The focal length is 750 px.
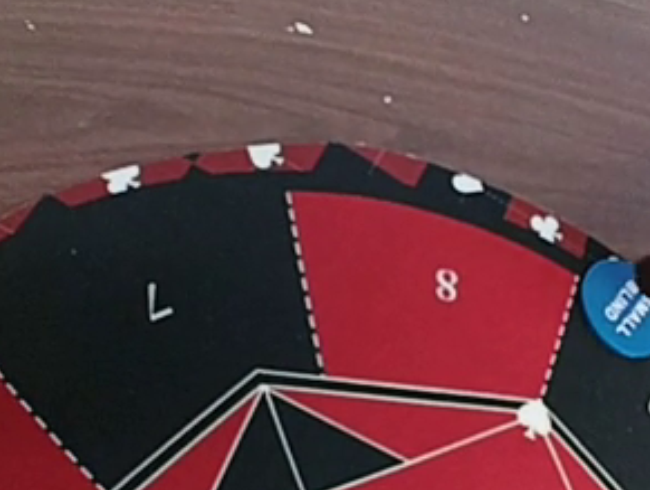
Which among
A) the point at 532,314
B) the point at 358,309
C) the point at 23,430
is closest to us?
the point at 23,430

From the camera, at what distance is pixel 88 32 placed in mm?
319

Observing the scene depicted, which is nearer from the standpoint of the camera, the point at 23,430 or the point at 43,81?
the point at 23,430

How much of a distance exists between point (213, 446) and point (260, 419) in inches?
0.76

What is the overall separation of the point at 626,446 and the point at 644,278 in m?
0.072

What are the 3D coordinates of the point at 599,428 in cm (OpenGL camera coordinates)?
(11.3, -7.5, -28.7)

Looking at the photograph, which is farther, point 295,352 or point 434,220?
point 434,220

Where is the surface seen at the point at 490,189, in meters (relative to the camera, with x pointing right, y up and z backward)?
(0.074, 0.026, -0.333)

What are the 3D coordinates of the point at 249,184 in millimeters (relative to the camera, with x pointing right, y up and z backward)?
(-30, 24, -300)

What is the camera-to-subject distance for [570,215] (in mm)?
344

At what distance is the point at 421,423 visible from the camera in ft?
0.880

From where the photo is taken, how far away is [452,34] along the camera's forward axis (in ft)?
1.260

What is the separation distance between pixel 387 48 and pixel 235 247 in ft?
0.460

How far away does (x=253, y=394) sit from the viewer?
0.846ft

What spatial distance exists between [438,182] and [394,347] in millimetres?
84

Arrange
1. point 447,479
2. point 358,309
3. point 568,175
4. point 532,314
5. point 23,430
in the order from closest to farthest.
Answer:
point 23,430 < point 447,479 < point 358,309 < point 532,314 < point 568,175

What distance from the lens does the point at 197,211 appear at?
0.288m

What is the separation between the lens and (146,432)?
0.792 feet

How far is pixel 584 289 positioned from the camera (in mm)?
318

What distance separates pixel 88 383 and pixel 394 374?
11.1cm

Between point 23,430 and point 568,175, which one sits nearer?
point 23,430

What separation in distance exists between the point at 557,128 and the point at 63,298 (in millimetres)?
252

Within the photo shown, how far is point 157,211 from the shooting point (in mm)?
283
